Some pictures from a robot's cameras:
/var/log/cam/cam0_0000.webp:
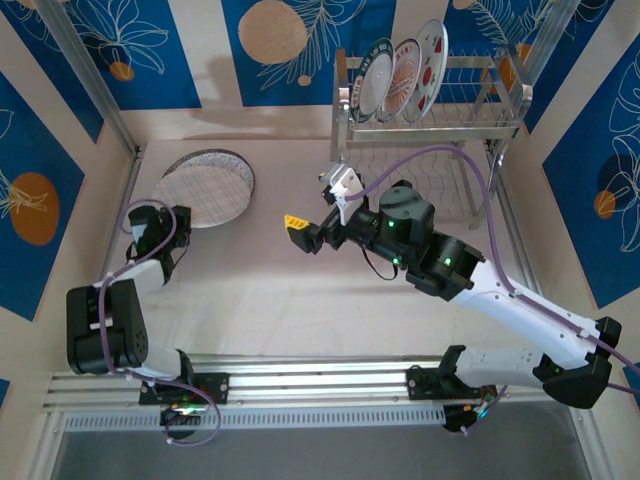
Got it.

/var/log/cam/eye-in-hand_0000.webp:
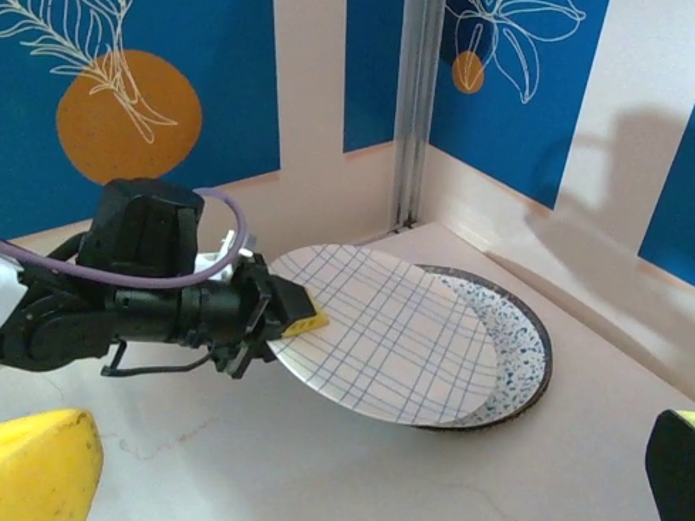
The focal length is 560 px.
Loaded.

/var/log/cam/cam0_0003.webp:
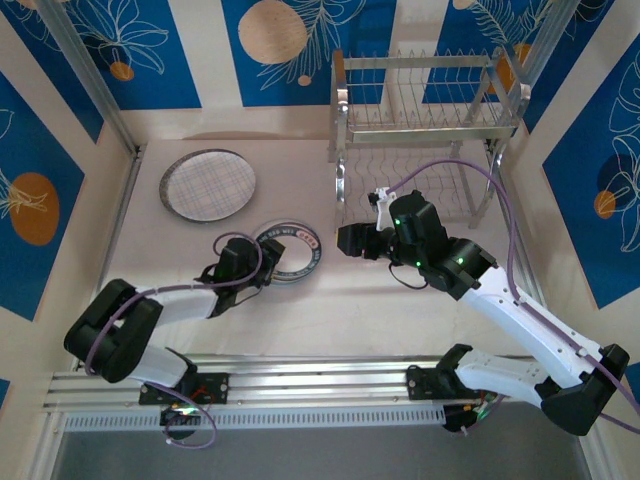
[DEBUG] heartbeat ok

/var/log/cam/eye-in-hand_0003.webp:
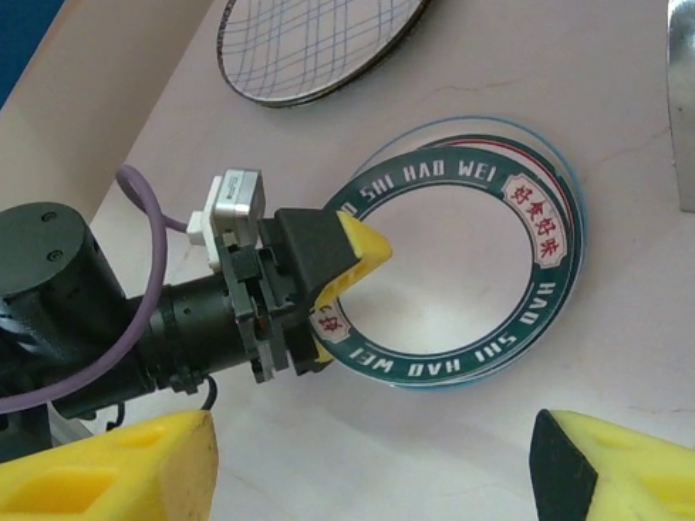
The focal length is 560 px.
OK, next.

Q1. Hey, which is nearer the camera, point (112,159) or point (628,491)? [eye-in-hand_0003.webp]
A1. point (628,491)

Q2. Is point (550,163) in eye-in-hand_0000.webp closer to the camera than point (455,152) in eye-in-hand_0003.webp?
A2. no

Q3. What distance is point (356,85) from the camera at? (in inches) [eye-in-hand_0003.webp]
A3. 20.6

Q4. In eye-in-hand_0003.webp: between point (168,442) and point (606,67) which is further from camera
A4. point (606,67)

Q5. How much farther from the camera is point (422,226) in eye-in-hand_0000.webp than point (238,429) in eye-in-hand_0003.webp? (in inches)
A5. 18.5

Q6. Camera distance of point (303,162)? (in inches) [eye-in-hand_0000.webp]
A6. 32.1

